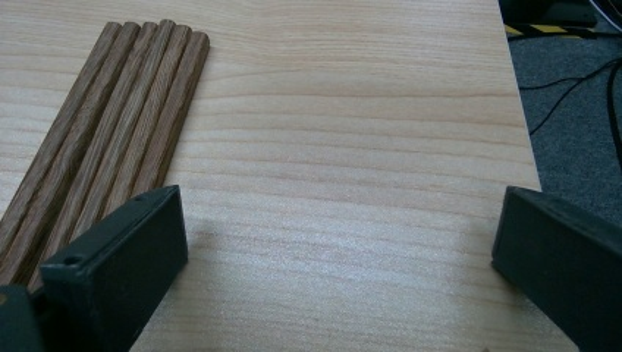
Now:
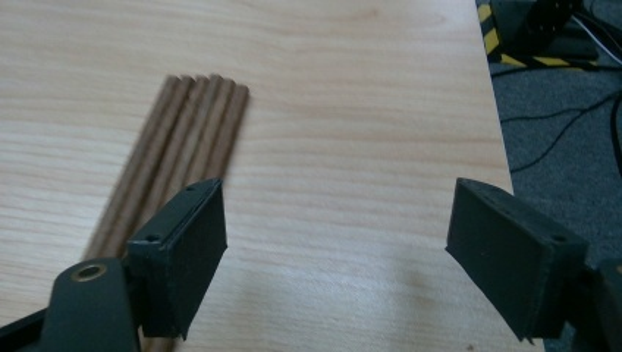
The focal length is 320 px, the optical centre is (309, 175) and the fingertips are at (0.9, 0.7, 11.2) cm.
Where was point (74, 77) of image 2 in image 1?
out of view
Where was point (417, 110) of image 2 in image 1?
[415, 60]
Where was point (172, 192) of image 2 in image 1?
[107, 166]
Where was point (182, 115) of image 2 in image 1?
[124, 69]
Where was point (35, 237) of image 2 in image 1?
out of view
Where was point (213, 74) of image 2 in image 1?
[164, 19]
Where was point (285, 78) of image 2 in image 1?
[254, 25]
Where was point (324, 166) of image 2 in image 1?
[302, 128]
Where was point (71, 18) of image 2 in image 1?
out of view
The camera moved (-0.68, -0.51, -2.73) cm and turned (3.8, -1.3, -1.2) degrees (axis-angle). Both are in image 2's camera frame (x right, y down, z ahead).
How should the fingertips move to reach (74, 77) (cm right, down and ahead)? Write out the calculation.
Match in image 1: out of view, so can't triangulate
Depth ≈ 17.8 cm
Right of the camera ≈ -13.3 cm
Down from the camera ≈ -5.6 cm
From the fingertips = (right, down, depth) - fingertips = (-13.3, -5.6, 17.8) - (0.9, 0.7, 11.2) = (-14.2, -6.3, 6.6) cm
Between the fingers? no
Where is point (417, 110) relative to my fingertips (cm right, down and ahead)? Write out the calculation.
Match in image 1: (415, 60)
Lens distortion: small
With the camera's turn undone = (415, 60) rotated by (-3.8, 1.3, 1.2) degrees = (423, 85)
Disparity in y = 85 - 110 = -25 px
Pixels from centre = 85 - 175 = -90 px
Depth = (focal length × move down - pixels from centre × move ahead) / disparity = (320 × (-0.51) - (-90) × (-2.73)) / (-25) = (-163.2 - 245.7) / (-25) = -408.9 / (-25) = 16.4 cm
Right of the camera = (x - centre x) × depth / focal length = (417 - 309) × 16.4 / 320 = 5.5 cm
Down from the camera = (y - centre y) × depth / focal length = (110 - 175) × 16.4 / 320 = -3.3 cm
From the fingertips = (right, down, depth) - fingertips = (5.5, -3.3, 16.4) - (0.9, 0.7, 11.2) = (4.6, -4.0, 5.2) cm
Between the fingers? no
